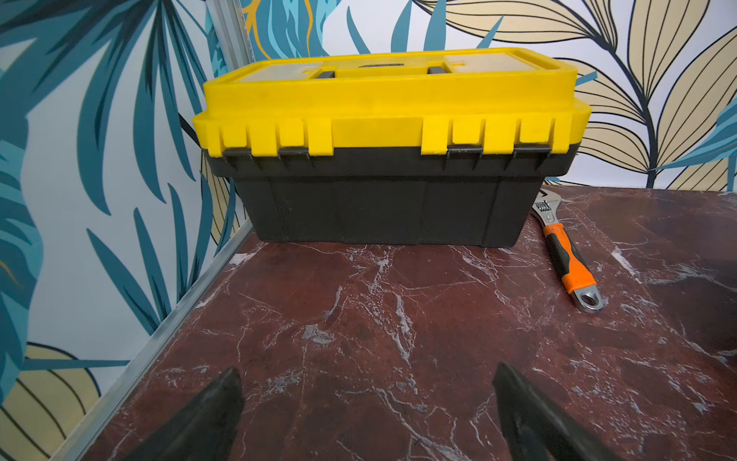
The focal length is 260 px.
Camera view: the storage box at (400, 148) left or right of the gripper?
right
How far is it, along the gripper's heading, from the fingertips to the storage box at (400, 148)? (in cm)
17.6 cm
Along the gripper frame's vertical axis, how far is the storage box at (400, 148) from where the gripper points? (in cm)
4.4 cm up
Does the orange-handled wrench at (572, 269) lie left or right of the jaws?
right
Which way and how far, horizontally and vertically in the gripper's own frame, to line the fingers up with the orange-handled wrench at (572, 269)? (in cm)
21.5 cm right, 7.0 cm down
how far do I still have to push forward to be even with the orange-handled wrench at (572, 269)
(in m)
0.162 m
